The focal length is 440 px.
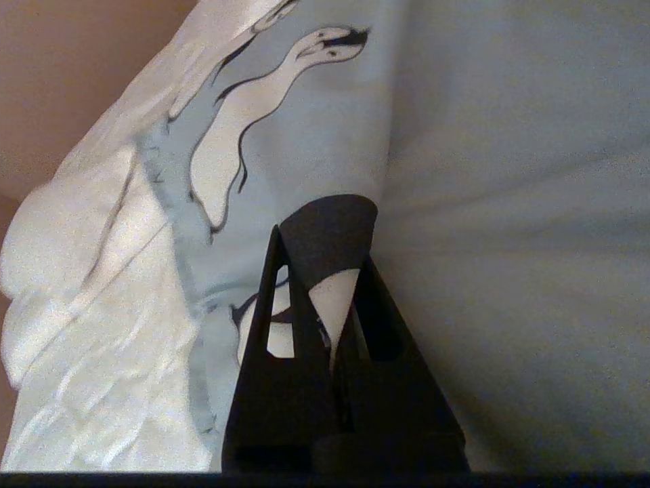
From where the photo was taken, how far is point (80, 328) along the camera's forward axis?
121.5 centimetres

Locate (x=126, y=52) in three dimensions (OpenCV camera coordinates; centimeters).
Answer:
(-94.1, -90.8, 199.2)

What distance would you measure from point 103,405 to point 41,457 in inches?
11.87

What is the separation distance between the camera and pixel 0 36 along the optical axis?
1.798 meters

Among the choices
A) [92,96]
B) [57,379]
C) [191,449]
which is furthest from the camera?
[92,96]

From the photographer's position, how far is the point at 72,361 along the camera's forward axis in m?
1.174

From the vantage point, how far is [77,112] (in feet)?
7.082

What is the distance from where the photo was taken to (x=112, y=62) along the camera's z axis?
200.8 centimetres

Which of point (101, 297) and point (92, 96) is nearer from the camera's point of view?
point (101, 297)

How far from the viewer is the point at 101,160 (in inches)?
47.79

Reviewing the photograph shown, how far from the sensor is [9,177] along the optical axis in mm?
2354

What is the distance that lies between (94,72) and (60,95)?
0.224 meters

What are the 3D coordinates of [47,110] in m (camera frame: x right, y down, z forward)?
(-1.419, -0.685, 2.107)

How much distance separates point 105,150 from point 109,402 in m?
0.727

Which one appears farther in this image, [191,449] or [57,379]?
[57,379]

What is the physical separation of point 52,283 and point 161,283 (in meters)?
0.352

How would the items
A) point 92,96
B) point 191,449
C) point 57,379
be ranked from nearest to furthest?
point 191,449 < point 57,379 < point 92,96

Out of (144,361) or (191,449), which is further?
(144,361)

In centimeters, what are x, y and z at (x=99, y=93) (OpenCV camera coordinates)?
(-114.3, -75.9, 211.0)

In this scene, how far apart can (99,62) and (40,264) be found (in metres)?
1.276

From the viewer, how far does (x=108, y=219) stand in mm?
1136

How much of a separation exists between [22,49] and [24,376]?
1.480 meters

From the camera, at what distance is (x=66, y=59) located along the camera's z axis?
1945mm
